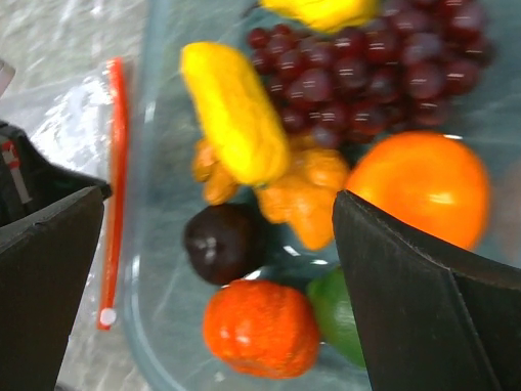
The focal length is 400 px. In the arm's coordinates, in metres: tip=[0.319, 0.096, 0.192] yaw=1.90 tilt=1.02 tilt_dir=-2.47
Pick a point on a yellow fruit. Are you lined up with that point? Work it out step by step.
Yellow fruit: pixel (237, 118)
Going straight down, the gripper lands at: (325, 185)
Offset right in the picture ≈ -0.045 m
Offset up in the picture ≈ 0.044 m
Picture right, in the arm's axes = (cos(yaw), sin(yaw)) = (cos(1.90), sin(1.90)) = (-0.323, 0.946)
Picture up, in the arm's axes = (-sin(yaw), cos(yaw)) = (-0.946, -0.323)
Move = offset right × picture right + offset up × picture up = -0.045 × (-0.323, 0.946) + 0.044 × (-0.946, -0.323) = (-0.027, -0.057) m
Goal = tip + move = (0.319, 0.096) + (-0.027, -0.057) = (0.292, 0.039) m
Distance to move = √((-0.027)² + (-0.057)²) = 0.063 m
Lined up (within 0.02 m)? 0.063 ≥ 0.02, so no
